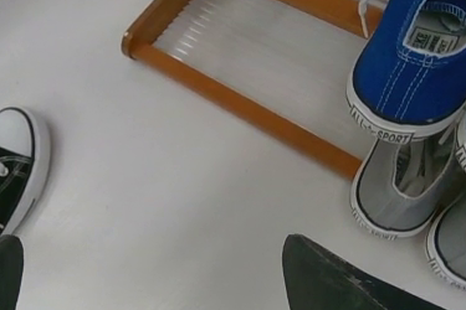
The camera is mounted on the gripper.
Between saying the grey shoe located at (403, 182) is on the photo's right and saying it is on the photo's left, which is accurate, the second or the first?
the first
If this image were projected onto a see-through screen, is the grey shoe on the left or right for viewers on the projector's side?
right
